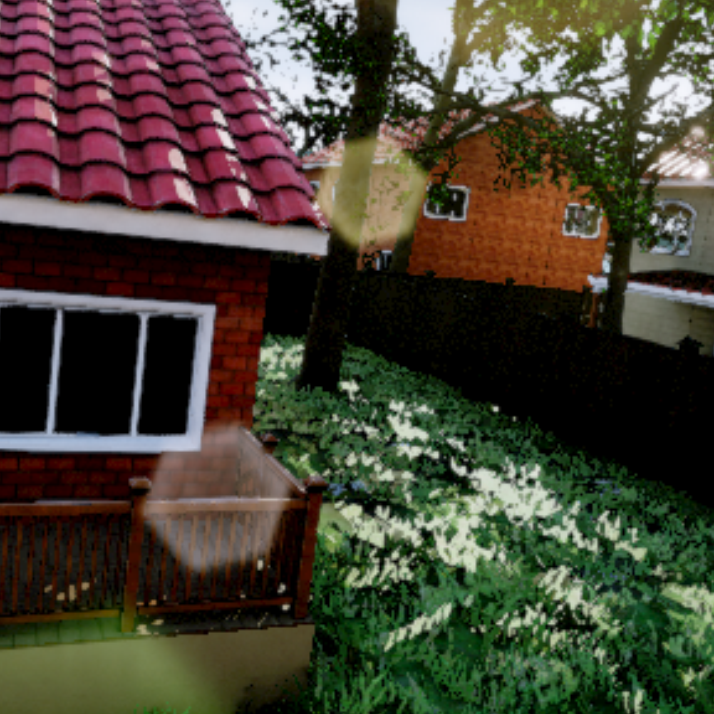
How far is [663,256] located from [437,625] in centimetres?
2038

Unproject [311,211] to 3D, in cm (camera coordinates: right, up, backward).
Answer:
(-42, 128, -687)

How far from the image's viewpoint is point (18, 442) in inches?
268

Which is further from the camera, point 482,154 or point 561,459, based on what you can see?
point 482,154

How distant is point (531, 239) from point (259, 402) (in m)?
22.2

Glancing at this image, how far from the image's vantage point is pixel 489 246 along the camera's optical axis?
34.0 meters

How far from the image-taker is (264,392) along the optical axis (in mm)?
17107

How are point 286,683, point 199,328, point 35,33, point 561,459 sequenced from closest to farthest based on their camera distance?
point 286,683 < point 199,328 < point 35,33 < point 561,459

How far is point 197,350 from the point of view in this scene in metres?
7.34

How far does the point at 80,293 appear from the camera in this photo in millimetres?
6783

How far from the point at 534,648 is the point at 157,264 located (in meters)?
5.02

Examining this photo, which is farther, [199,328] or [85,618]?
[199,328]

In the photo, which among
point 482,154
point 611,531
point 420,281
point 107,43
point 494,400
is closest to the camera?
point 107,43

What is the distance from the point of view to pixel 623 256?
17.1 m

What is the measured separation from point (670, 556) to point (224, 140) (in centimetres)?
773

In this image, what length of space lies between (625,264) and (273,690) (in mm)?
13461

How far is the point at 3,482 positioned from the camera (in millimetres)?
6839

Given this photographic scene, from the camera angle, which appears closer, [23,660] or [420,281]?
[23,660]

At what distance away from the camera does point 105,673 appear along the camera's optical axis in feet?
18.0

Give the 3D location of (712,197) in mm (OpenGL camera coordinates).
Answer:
(10349, 4754, -23855)

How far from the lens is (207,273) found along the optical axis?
23.7 ft

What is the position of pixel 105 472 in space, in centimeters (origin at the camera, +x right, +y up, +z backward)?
(-233, -105, -721)

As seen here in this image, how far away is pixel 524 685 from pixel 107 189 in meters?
5.31
